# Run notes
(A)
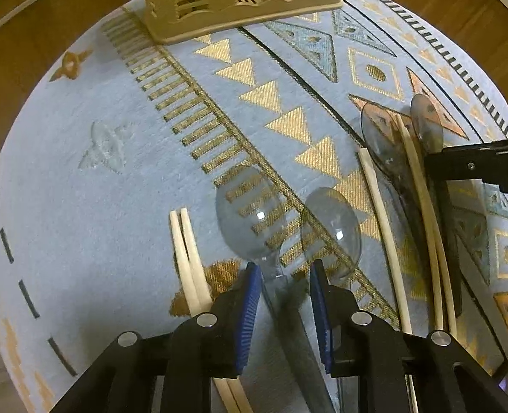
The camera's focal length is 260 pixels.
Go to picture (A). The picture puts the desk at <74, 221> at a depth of 12.9cm.
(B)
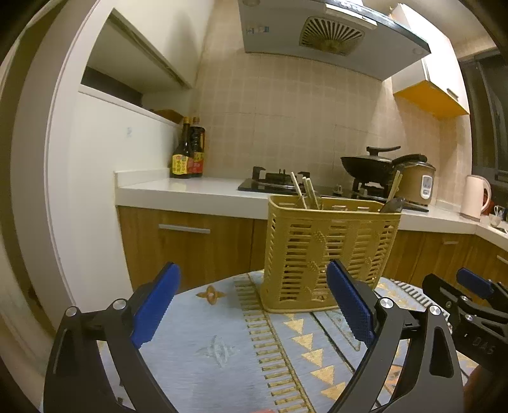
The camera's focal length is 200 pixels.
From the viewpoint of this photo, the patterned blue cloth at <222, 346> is 17.8cm away.
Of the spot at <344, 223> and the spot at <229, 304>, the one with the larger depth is the spot at <229, 304>.
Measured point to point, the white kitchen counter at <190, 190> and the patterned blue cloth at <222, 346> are 38.2cm apart.
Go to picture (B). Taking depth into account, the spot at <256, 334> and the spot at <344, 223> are 16.6cm apart.
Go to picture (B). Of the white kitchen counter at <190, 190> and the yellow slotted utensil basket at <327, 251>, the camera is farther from the white kitchen counter.
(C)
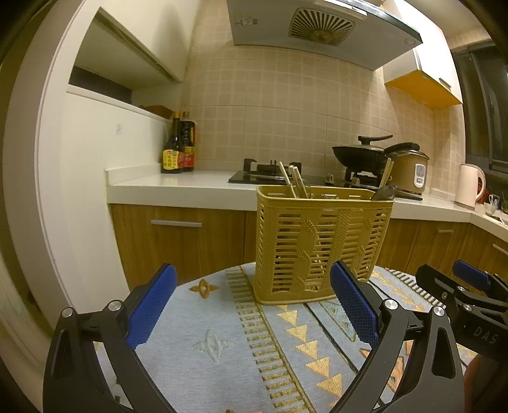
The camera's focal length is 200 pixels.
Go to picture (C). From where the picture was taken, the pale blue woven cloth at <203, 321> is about 20.5cm away.
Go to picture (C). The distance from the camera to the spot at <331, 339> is 17.8cm.
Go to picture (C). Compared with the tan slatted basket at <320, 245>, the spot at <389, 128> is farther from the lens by 73.5cm.
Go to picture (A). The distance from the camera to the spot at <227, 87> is 15.9cm.
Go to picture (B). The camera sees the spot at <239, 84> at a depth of 91.7cm.
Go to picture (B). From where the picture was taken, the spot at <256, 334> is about 20.0cm away.
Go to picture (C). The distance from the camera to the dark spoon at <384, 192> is 20.4cm.
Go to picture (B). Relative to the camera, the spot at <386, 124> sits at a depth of 93.2cm.
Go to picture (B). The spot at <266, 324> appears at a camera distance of 21.8cm.
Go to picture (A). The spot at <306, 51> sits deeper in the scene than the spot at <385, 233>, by 3.3cm.
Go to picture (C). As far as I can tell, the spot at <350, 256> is 23.3cm from the camera.
